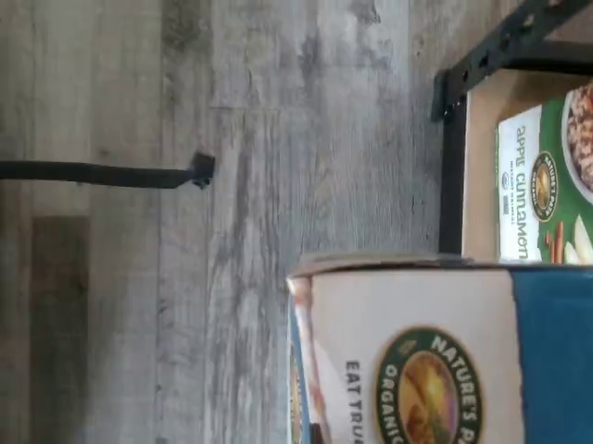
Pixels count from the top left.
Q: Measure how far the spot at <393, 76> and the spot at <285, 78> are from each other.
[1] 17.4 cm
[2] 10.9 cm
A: [2]
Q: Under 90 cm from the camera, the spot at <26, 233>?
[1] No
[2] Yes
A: [2]
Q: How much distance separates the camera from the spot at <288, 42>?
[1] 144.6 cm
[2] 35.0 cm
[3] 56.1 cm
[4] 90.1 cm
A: [3]
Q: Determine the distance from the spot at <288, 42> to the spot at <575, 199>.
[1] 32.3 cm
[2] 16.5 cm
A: [1]
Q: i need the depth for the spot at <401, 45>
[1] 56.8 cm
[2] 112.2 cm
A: [1]
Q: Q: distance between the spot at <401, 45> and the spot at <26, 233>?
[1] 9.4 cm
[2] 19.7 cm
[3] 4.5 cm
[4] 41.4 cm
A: [4]
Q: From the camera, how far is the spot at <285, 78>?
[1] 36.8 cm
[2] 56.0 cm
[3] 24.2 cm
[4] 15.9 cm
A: [2]
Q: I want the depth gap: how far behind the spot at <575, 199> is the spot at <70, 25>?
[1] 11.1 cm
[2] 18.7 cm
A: [2]
